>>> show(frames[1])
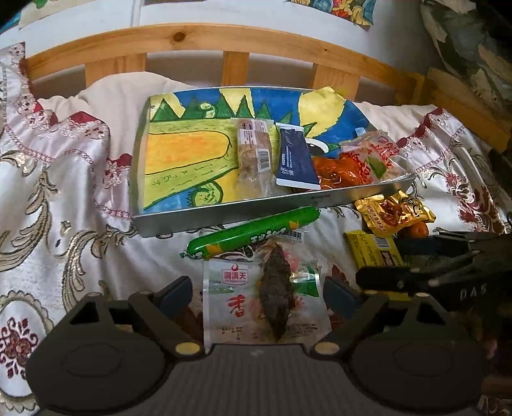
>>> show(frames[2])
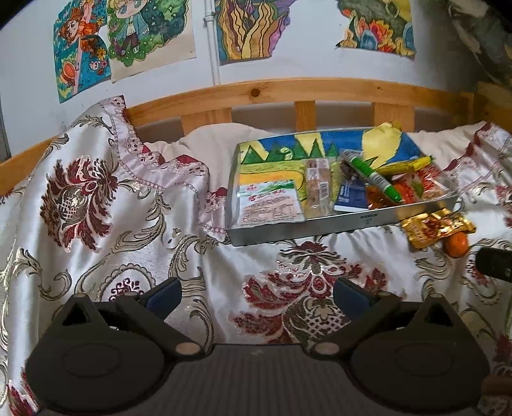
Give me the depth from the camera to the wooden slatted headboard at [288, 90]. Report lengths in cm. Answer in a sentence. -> I'd estimate 44.6 cm.
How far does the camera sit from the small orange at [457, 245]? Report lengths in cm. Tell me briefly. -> Close to 21.7 cm.
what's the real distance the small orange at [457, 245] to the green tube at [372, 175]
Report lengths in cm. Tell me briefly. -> 15.3 cm
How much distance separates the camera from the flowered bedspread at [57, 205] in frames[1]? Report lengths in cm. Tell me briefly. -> About 15.1 cm.
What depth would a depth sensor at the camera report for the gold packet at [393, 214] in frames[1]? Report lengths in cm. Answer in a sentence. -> I'd say 24.6 cm.
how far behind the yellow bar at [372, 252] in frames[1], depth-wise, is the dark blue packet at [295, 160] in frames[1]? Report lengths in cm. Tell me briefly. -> By about 5.1 cm.
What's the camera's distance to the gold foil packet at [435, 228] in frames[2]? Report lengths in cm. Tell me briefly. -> Roughly 24.6 cm from the viewpoint.
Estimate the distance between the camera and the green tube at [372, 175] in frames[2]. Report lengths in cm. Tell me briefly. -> Somewhere near 30.0 cm.
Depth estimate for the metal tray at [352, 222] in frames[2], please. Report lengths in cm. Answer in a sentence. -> It's roughly 28.2 cm from the lens.
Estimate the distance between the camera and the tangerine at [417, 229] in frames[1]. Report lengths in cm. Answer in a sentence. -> It's about 23.2 cm away.
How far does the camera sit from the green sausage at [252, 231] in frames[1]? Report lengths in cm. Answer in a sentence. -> The depth is 20.7 cm.
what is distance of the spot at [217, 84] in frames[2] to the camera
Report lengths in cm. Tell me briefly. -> Estimated at 50.1 cm.
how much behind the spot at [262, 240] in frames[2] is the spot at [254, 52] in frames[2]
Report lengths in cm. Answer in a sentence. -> It's 15.5 cm farther away.
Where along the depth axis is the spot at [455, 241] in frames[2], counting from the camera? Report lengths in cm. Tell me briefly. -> Roughly 22.0 cm from the viewpoint.
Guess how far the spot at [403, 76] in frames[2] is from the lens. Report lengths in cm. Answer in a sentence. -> It's roughly 44.5 cm from the lens.
